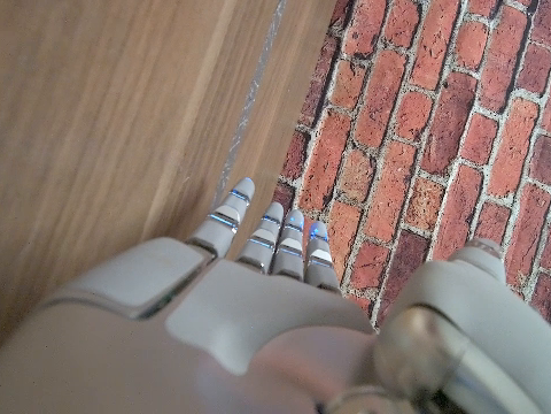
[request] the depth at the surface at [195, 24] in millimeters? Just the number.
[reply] 144
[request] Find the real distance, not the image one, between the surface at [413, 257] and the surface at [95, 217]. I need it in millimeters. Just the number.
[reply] 469
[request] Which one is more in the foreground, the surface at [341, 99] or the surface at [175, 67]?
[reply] surface at [175, 67]
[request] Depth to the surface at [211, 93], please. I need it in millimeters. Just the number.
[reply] 179
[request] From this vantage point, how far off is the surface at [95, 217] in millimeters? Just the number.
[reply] 123
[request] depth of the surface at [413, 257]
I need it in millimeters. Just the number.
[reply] 442
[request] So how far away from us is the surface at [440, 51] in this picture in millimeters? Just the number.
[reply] 453
